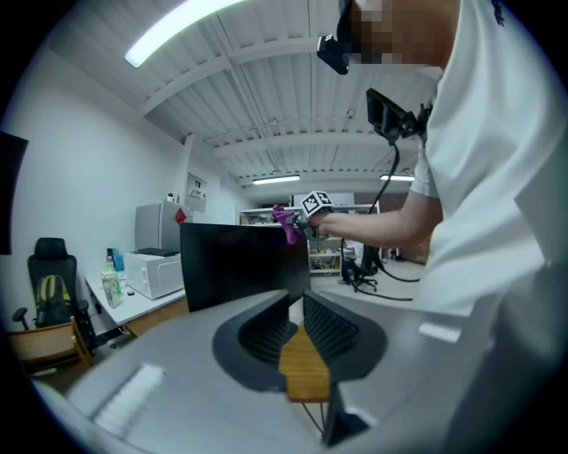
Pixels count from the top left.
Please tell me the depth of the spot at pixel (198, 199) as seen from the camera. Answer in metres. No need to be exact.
About 1.92 metres from the camera.

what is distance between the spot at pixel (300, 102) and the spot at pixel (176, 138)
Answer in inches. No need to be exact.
Roughly 77 inches in a straight line.

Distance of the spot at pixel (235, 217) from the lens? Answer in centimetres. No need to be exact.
I'd estimate 345 centimetres.

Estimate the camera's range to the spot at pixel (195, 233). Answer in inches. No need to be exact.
About 11 inches from the camera.

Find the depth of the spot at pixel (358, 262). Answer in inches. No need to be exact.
Depth: 90 inches.

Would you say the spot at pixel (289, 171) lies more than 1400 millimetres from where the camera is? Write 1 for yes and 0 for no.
1

